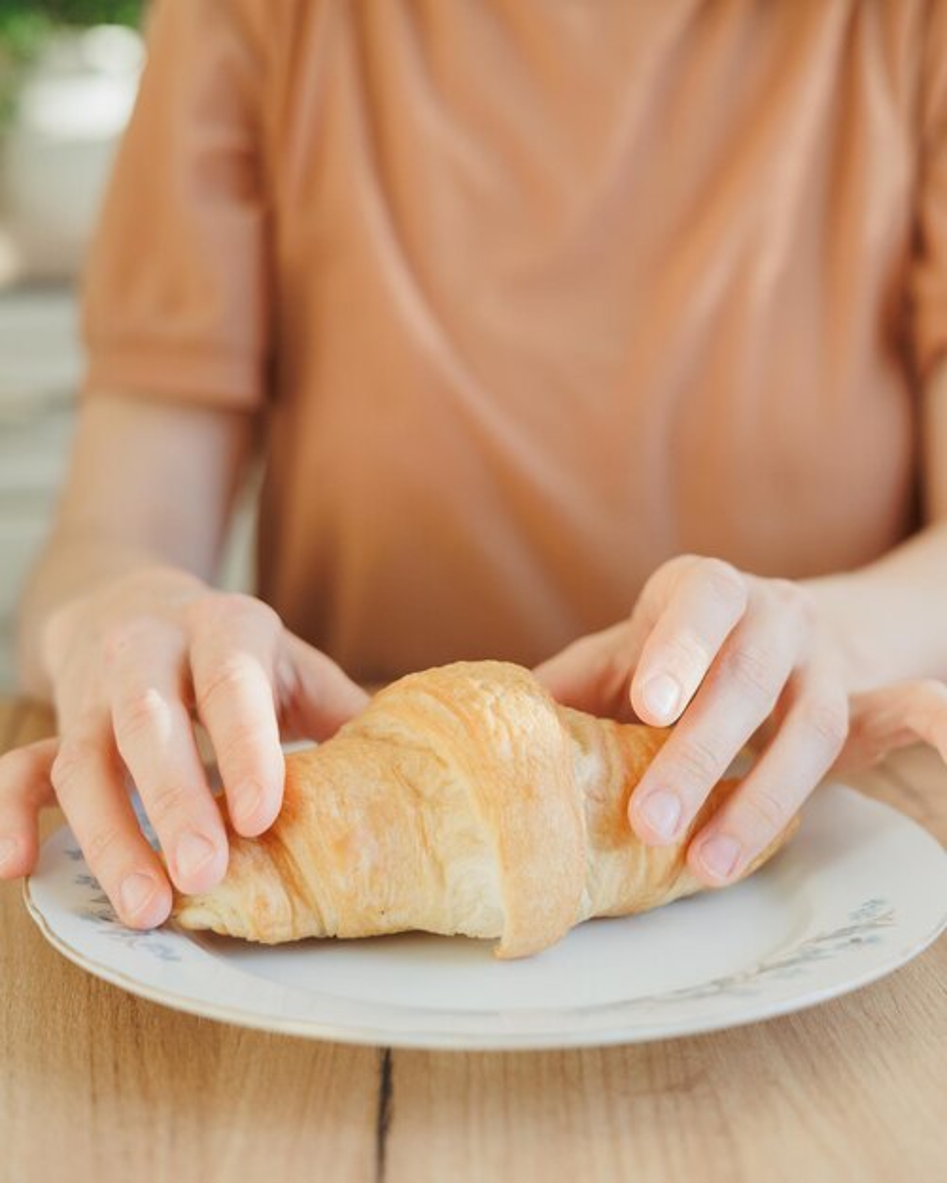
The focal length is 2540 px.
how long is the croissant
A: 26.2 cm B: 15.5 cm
B: 15.5 cm
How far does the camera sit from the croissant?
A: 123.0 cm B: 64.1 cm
B: 64.1 cm
